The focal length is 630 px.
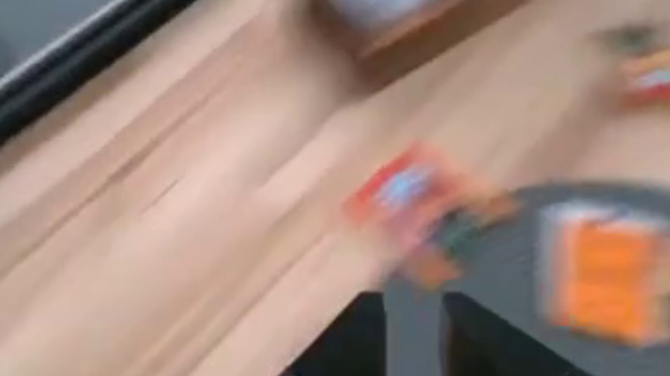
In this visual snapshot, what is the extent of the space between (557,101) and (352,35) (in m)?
0.151

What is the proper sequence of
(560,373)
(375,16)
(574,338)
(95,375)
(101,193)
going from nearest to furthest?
(560,373) → (95,375) → (574,338) → (101,193) → (375,16)

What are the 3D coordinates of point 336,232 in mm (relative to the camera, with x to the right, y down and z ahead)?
(1, 26, 367)

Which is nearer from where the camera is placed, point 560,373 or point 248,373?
point 560,373

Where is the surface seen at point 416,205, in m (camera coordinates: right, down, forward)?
(0.049, 0.011, 0.374)

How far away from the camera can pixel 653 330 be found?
343 millimetres

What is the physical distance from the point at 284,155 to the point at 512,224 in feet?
0.478

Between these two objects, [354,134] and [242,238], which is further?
[354,134]

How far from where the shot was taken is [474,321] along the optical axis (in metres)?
0.090

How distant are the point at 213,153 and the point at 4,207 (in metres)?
0.121

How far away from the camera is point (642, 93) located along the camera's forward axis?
43.0cm

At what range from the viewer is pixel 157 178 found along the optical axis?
1.239 ft

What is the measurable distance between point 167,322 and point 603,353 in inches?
9.49

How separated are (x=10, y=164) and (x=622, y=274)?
1.202 ft

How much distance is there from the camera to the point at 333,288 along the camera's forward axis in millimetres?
351

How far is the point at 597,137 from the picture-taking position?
0.411 meters

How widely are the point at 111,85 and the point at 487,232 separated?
0.833 feet

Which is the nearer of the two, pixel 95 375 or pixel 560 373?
pixel 560 373

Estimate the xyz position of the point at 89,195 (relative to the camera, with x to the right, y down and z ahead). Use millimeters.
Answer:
(-143, 5, 370)

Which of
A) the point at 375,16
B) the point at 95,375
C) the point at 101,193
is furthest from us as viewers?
the point at 375,16

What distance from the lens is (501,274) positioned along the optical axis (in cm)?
35.8

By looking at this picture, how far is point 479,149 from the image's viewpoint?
401 mm

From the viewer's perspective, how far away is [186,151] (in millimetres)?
387
